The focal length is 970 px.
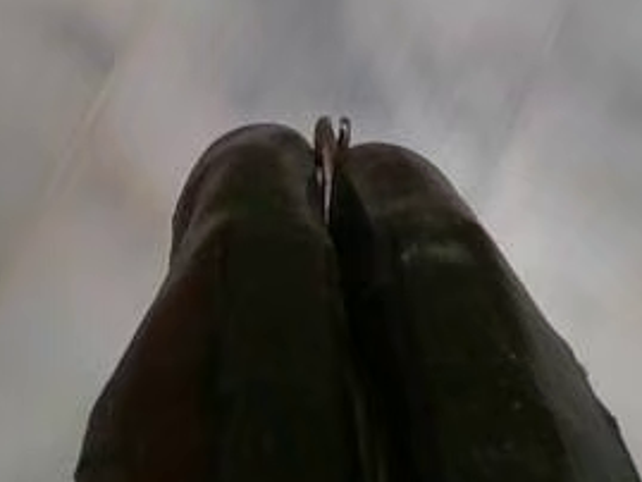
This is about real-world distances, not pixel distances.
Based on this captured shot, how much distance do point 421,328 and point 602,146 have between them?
0.668 meters

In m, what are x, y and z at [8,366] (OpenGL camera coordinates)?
(-0.211, -0.084, -0.653)

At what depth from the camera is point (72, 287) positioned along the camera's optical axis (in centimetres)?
66.1

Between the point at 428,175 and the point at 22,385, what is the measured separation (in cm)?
61.3

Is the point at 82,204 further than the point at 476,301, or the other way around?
the point at 82,204

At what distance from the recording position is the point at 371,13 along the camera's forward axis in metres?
0.692

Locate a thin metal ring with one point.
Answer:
(330, 134)

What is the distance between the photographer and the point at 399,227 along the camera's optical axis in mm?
75

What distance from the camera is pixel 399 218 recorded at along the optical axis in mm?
76

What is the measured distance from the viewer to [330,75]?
686mm

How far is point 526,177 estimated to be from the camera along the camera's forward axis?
69.4cm

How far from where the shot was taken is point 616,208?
699 millimetres

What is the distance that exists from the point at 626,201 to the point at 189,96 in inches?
12.54

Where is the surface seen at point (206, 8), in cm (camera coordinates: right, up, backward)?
(-8.4, 16.7, -68.3)

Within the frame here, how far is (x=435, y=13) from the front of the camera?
69.6 cm

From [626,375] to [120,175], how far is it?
1.232ft
